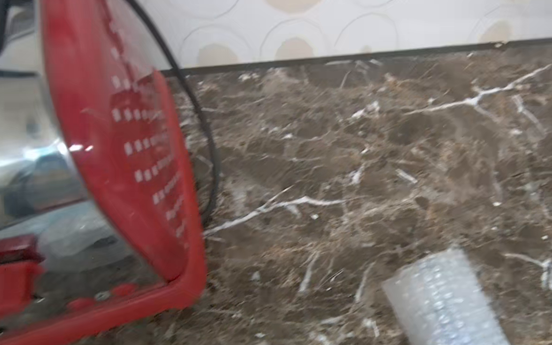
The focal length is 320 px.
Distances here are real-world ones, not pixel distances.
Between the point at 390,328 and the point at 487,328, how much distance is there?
80 millimetres

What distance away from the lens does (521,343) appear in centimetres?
24.6

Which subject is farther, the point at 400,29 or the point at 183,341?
the point at 400,29

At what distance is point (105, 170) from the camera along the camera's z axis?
168 millimetres

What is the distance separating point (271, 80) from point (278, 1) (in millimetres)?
93

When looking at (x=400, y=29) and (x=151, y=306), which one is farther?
(x=400, y=29)

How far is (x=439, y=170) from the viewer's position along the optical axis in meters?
0.350

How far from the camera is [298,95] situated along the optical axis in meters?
0.423

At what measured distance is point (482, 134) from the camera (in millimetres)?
378

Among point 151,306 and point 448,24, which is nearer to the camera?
point 151,306

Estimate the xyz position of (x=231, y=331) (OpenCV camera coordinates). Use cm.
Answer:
(-3.8, 13.1, 27.0)

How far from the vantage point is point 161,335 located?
272 mm

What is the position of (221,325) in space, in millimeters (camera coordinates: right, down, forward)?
(-47, 127, 273)

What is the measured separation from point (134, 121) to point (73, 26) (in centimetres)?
5.1

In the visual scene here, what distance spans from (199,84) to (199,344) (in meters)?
0.299

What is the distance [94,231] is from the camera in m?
0.181

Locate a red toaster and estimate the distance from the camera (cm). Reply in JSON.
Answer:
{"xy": [112, 123], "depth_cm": 17.9}

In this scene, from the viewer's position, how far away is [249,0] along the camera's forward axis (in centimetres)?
43.1
